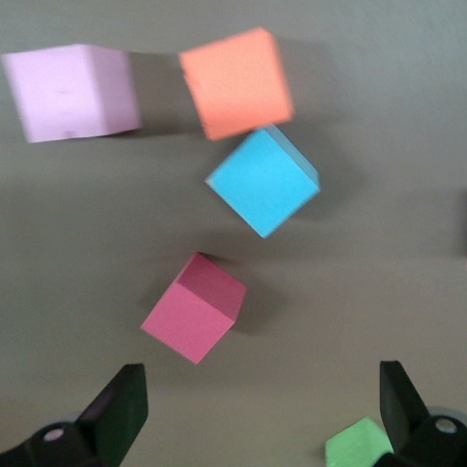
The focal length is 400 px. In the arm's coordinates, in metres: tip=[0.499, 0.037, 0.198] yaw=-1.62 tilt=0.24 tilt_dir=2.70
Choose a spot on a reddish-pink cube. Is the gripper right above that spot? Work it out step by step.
Reddish-pink cube: at (198, 308)
Where the gripper would land: (297, 213)
Error right in the image ≈ -0.080 m
Error up in the image ≈ -0.066 m
Image right, in the arm's axes = (cos(yaw), sin(yaw)) = (cos(-1.62), sin(-1.62)) = (-0.049, -0.999)
Image up, in the arm's axes = (-sin(yaw), cos(yaw)) = (0.999, -0.049)
Move = error right * image right + error up * image up = -0.080 * (-0.049, -0.999) + (-0.066) * (0.999, -0.049) = (-0.062, 0.083) m
Target = tip + move = (0.499, 0.037) + (-0.062, 0.083) = (0.437, 0.120) m
Distance to move = sqrt((-0.062)^2 + 0.083^2) = 0.104 m
Lined up (within 0.02 m)? 0.104 >= 0.02, so no
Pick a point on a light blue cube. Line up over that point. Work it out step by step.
Light blue cube: at (265, 179)
Where the gripper would land: (297, 213)
Error right in the image ≈ -0.019 m
Error up in the image ≈ 0.044 m
Image right, in the arm's axes = (cos(yaw), sin(yaw)) = (cos(-1.62), sin(-1.62)) = (-0.049, -0.999)
Image up, in the arm's axes = (-sin(yaw), cos(yaw)) = (0.999, -0.049)
Move = error right * image right + error up * image up = -0.019 * (-0.049, -0.999) + 0.044 * (0.999, -0.049) = (0.045, 0.017) m
Target = tip + move = (0.499, 0.037) + (0.045, 0.017) = (0.544, 0.054) m
Distance to move = sqrt(0.045^2 + 0.017^2) = 0.048 m
Lined up already (within 0.02 m)? 0.048 >= 0.02, so no
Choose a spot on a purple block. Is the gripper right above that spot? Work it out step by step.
Purple block: at (73, 90)
Where the gripper would land: (297, 213)
Error right in the image ≈ -0.154 m
Error up in the image ≈ 0.108 m
Image right, in the arm's axes = (cos(yaw), sin(yaw)) = (cos(-1.62), sin(-1.62)) = (-0.049, -0.999)
Image up, in the arm's axes = (-sin(yaw), cos(yaw)) = (0.999, -0.049)
Move = error right * image right + error up * image up = -0.154 * (-0.049, -0.999) + 0.108 * (0.999, -0.049) = (0.115, 0.149) m
Target = tip + move = (0.499, 0.037) + (0.115, 0.149) = (0.614, 0.186) m
Distance to move = sqrt(0.115^2 + 0.149^2) = 0.188 m
Lined up (within 0.02 m)? 0.188 >= 0.02, so no
